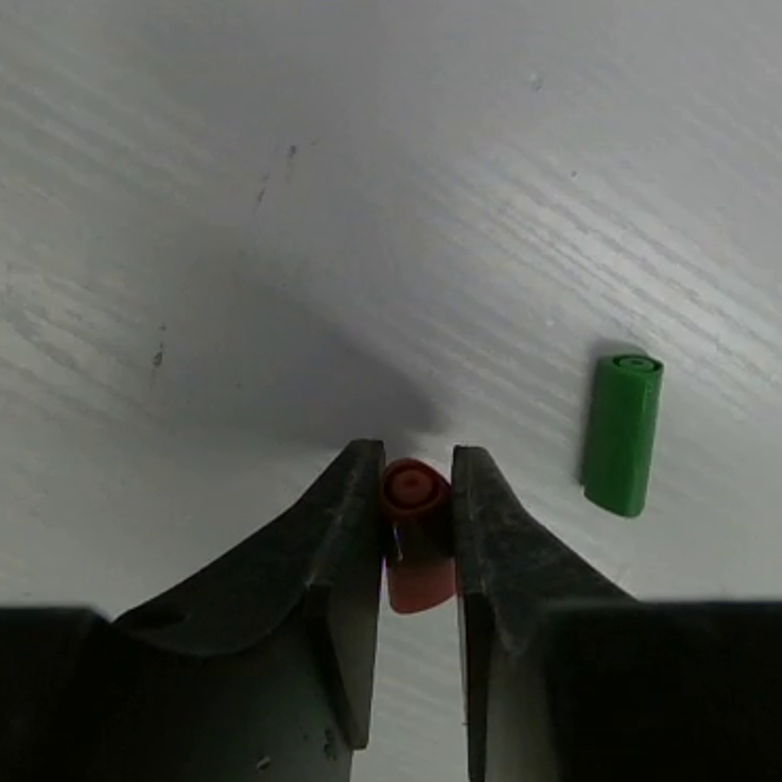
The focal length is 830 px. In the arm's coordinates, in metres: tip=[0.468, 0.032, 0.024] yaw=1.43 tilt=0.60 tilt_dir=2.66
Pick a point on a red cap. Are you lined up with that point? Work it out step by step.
Red cap: at (420, 574)
Where the gripper would land if lowered vertically: (418, 457)
Error right in the image: about -0.003 m
Error up in the image: about -0.014 m
Image right, in the arm's axes = (cos(yaw), sin(yaw)) = (cos(1.43), sin(1.43)) = (0.140, 0.990)
Image up, in the arm's axes = (-sin(yaw), cos(yaw)) = (-0.990, 0.140)
Move = error right * image right + error up * image up = -0.003 * (0.140, 0.990) + (-0.014) * (-0.990, 0.140) = (0.013, -0.005) m
Goal = tip + move = (0.468, 0.032) + (0.013, -0.005) = (0.481, 0.027) m
Length of the move = sqrt(0.013^2 + (-0.005)^2) = 0.014 m
Lined up (within 0.02 m)? 0.014 < 0.02, so yes
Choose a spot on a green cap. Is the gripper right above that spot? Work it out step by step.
Green cap: at (622, 435)
Where the gripper would land if lowered vertically: (418, 457)
Error right in the image: about 0.039 m
Error up in the image: about 0.000 m
Image right, in the arm's axes = (cos(yaw), sin(yaw)) = (cos(1.43), sin(1.43)) = (0.140, 0.990)
Image up, in the arm's axes = (-sin(yaw), cos(yaw)) = (-0.990, 0.140)
Move = error right * image right + error up * image up = 0.039 * (0.140, 0.990) + 0.000 * (-0.990, 0.140) = (0.005, 0.039) m
Goal = tip + move = (0.468, 0.032) + (0.005, 0.039) = (0.473, 0.071) m
Length of the move = sqrt(0.005^2 + 0.039^2) = 0.039 m
Lined up (within 0.02 m)? 0.039 >= 0.02, so no
